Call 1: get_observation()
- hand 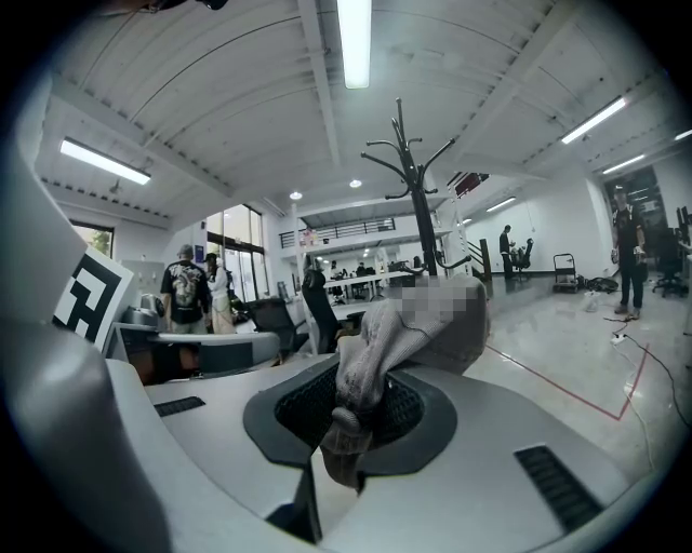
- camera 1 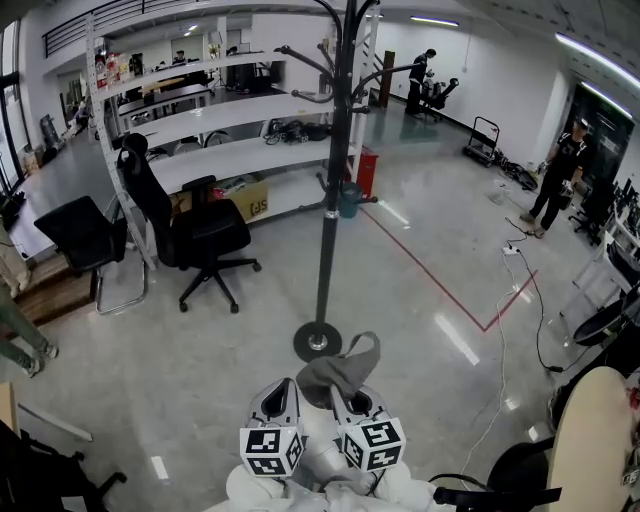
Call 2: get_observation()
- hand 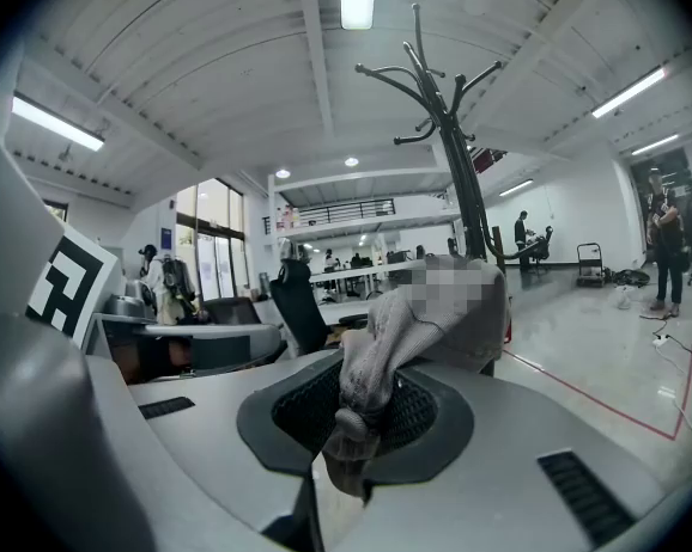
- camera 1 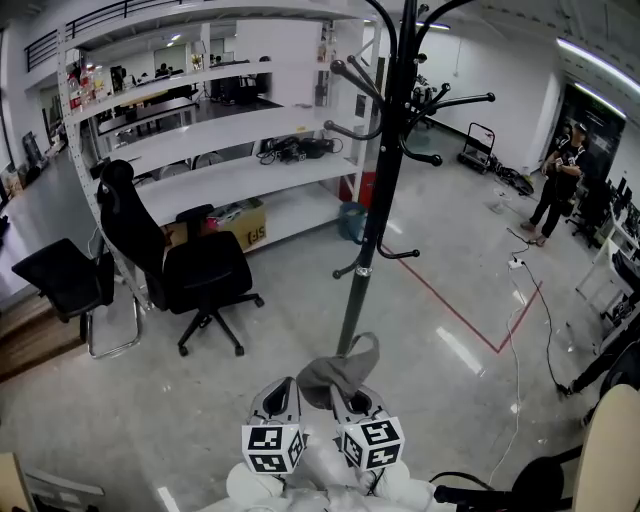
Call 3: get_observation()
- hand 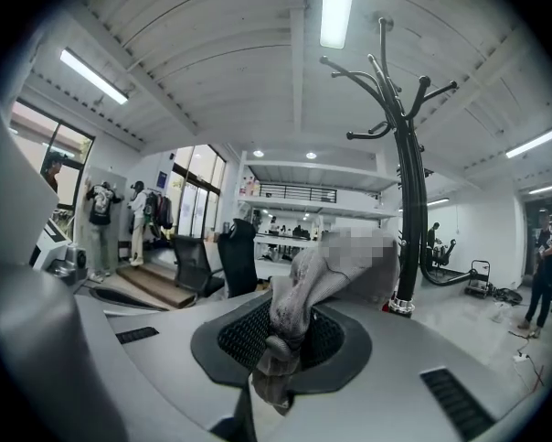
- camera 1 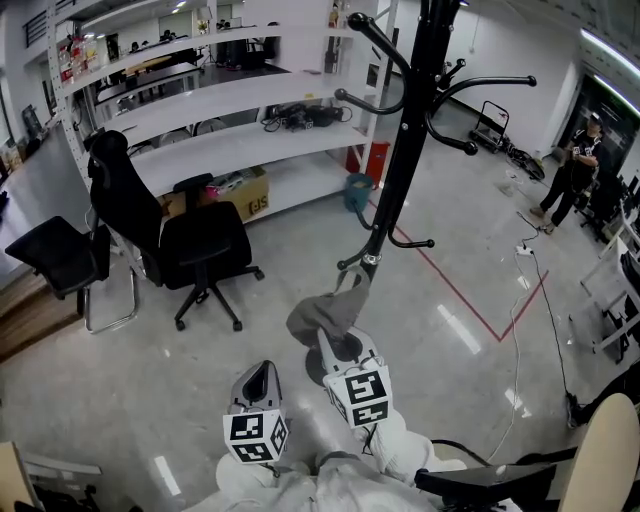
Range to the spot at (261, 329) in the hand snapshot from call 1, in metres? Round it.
1.58 meters
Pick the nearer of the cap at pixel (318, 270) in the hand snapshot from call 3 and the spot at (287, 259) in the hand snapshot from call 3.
the cap at pixel (318, 270) in the hand snapshot from call 3
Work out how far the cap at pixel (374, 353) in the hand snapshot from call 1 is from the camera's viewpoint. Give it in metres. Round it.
0.09 meters
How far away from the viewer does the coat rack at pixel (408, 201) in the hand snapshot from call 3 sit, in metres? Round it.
0.19 meters
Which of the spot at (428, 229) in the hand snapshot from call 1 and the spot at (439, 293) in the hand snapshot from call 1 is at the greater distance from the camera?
the spot at (428, 229) in the hand snapshot from call 1
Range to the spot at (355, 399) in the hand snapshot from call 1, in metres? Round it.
0.08 meters
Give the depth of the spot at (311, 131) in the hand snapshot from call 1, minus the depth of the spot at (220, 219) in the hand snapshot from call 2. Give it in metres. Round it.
-3.18 meters
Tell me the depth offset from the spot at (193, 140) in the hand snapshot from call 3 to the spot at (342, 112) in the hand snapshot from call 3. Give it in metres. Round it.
-0.69 meters
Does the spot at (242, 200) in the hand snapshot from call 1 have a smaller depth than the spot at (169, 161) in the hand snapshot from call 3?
yes
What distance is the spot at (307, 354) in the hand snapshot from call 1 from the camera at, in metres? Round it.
2.12 meters
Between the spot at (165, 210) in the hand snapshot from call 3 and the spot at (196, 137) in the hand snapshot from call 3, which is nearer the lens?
the spot at (196, 137) in the hand snapshot from call 3
